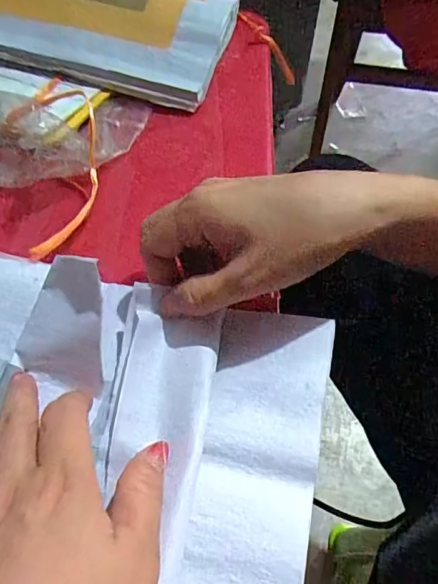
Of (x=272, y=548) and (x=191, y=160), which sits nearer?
(x=272, y=548)

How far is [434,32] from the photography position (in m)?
0.684

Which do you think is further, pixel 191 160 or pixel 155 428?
pixel 191 160

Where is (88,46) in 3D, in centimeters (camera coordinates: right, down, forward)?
(-11.4, -21.5, 41.1)

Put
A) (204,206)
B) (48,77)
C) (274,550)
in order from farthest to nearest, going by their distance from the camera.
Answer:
(48,77) > (204,206) > (274,550)

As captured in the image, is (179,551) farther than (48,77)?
No

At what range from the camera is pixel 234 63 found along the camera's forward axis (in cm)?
45.0

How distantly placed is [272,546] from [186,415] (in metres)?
0.073

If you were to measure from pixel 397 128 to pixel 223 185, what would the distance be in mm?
1119

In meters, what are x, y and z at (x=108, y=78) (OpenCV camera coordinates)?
(-0.097, -0.187, 0.411)

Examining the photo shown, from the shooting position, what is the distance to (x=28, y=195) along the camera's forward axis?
35.7 centimetres

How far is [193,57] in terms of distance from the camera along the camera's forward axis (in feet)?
1.328

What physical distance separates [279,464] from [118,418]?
3.28 inches

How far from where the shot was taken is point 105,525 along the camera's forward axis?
16.8cm

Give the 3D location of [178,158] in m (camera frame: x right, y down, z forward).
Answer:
(-0.033, -0.109, 0.384)

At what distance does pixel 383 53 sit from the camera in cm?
76.7

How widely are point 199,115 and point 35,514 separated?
1.110 ft

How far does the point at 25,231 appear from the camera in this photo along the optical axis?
0.345 meters

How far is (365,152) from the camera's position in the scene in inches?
45.71

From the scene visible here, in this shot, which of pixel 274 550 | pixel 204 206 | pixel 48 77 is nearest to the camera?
pixel 274 550

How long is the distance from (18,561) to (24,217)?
0.855ft

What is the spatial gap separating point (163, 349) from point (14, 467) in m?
0.094

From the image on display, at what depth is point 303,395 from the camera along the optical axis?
0.810 ft
